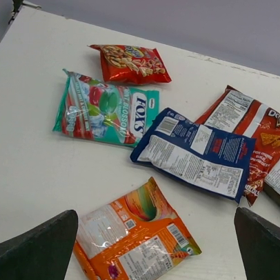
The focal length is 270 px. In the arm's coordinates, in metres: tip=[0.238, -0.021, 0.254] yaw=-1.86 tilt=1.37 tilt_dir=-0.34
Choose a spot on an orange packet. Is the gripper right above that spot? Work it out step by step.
Orange packet: at (133, 246)
Where the gripper would land: (120, 273)
Gap right in the image: about 0.015 m
Gap up in the image: about 0.035 m
Image right, in the arm's axes = (cos(yaw), sin(yaw)) = (cos(-1.86), sin(-1.86)) = (-0.285, -0.958)
Image up, in the arm's axes = (-sin(yaw), cos(yaw)) = (0.958, -0.285)
Move = gap right * image right + gap up * image up = 0.015 * (-0.285, -0.958) + 0.035 * (0.958, -0.285) = (0.029, -0.024) m
Goal = tip + move = (0.238, -0.021) + (0.029, -0.024) = (0.267, -0.045) m
Length of the move = sqrt(0.029^2 + (-0.024)^2) = 0.038 m
Lined up (within 0.02 m)? 0.038 >= 0.02, so no
